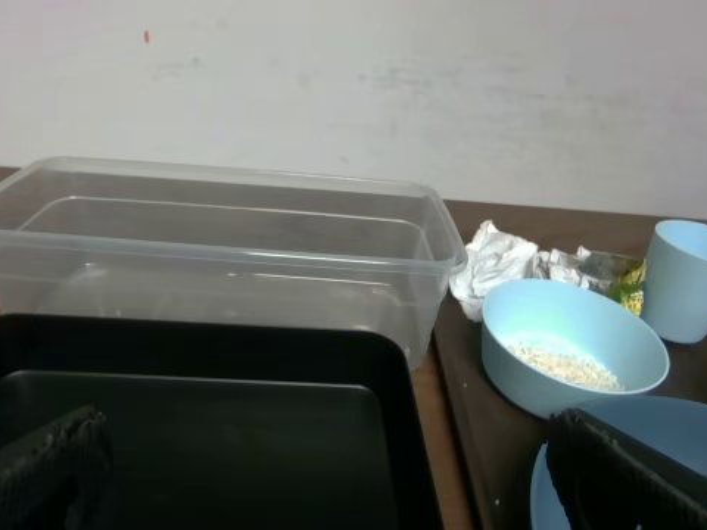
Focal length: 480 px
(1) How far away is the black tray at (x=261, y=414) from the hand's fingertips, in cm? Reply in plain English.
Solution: Measured at the fingertips, my distance to the black tray is 21.5 cm.
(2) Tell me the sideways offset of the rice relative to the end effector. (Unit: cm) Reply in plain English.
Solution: The TCP must translate sideways to align with the rice, by 17.9 cm right.
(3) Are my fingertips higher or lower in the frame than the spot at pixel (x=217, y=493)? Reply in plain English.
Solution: In the frame, the fingertips appear higher than the spot at pixel (x=217, y=493).
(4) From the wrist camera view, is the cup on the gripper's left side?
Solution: no
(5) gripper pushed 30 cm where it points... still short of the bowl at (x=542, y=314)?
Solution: no
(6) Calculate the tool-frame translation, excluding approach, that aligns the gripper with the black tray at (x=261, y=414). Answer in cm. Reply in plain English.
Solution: The sideways and vertical offset from the gripper's axis to the black tray at (x=261, y=414) is 4.2 cm left and 14.2 cm down.
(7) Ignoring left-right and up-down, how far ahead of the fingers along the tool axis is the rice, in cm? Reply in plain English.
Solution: Moving straight along its axis, the tool tip reaches the level of the rice after 20.2 cm.
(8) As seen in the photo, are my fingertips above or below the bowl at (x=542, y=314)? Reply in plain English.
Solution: In the photo, the fingertips are below the bowl at (x=542, y=314).
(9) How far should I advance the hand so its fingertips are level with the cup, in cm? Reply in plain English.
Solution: The forward distance from the fingertips along the tool axis to the cup is 24.1 cm.
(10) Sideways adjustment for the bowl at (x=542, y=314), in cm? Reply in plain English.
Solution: The lateral move that lines the hand up with the bowl at (x=542, y=314) is 16.7 cm right.
